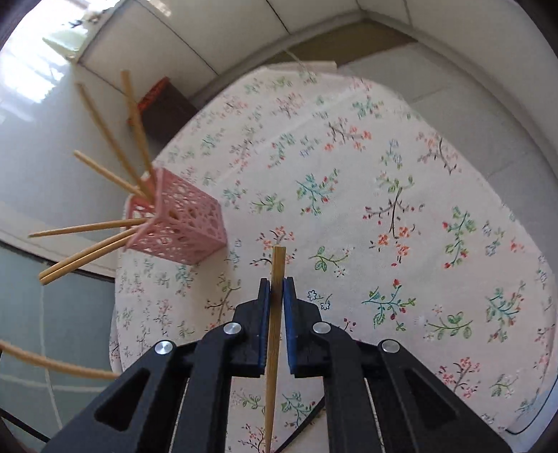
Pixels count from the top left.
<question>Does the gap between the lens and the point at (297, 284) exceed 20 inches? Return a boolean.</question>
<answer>False</answer>
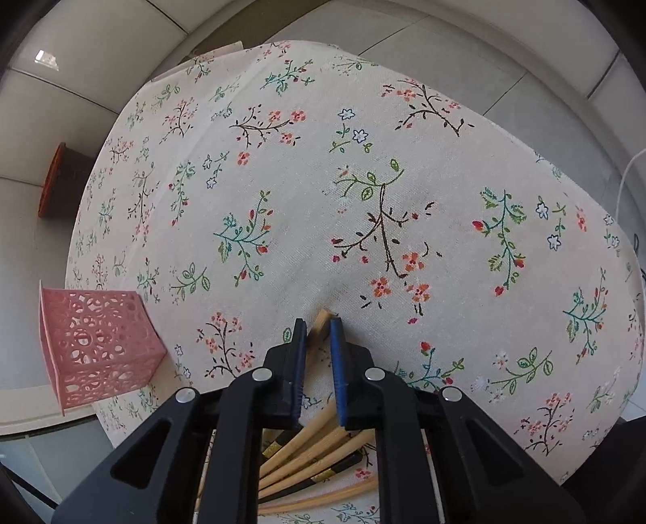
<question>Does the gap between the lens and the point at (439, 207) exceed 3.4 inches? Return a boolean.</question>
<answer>True</answer>
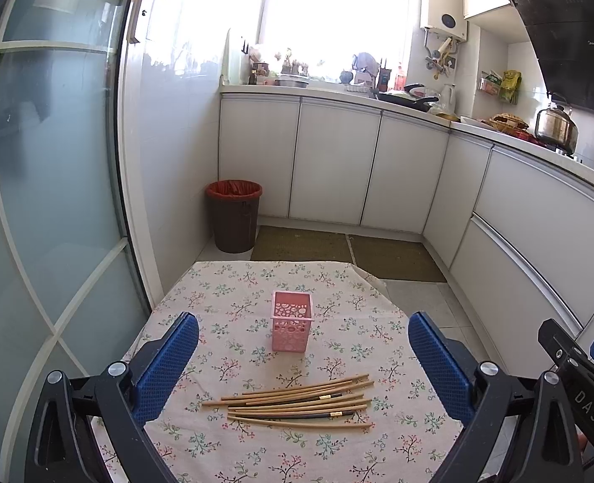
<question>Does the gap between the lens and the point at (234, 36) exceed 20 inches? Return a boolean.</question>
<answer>True</answer>
